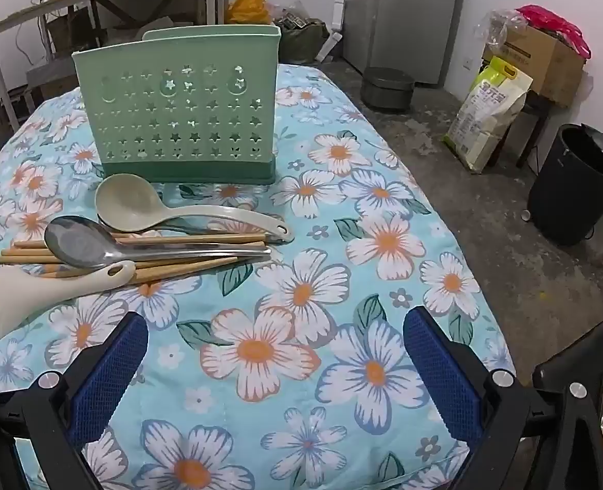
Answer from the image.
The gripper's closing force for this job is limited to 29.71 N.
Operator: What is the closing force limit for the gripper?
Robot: The closing force limit is 29.71 N.
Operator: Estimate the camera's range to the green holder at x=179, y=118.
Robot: 24.5 centimetres from the camera.
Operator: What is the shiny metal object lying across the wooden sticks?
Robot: It is a metal spoon.
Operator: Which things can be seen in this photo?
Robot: In view are a green holder, a metal spoon, a pale ladle, chopsticks, a floral tablecloth, a cardboard box, a bag and a black bin.
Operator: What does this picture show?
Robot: A gripper reaches over a table with a flowered cloth, where utensils lie in front of a plastic holder, with bins and bags on the floor behind.
